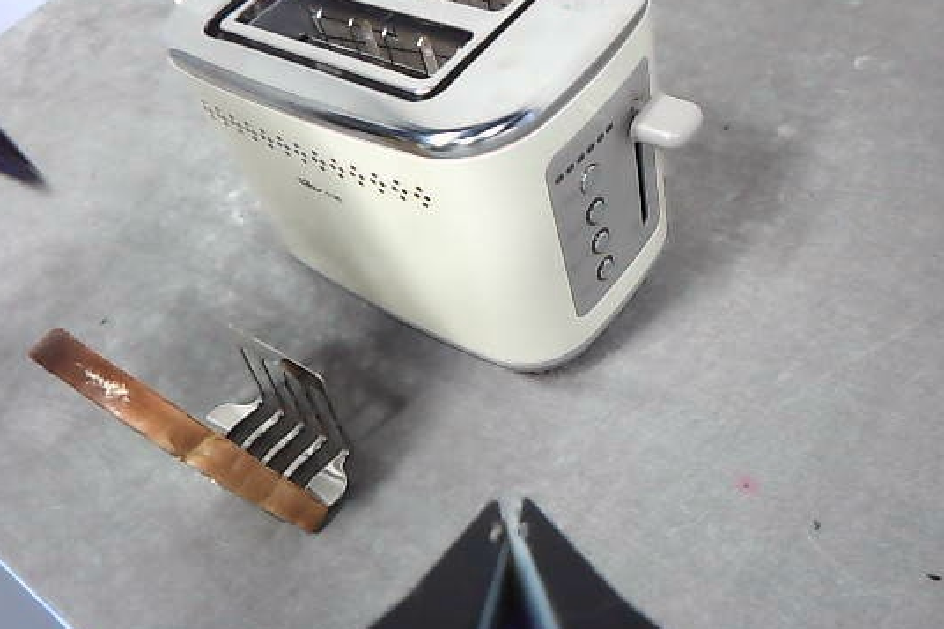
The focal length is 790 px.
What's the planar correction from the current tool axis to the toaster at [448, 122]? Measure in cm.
Left by 2.6 centimetres and up by 4.8 centimetres
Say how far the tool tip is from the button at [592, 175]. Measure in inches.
Approx. 10.7 inches
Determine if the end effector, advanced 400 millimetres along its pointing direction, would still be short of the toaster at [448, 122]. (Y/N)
N
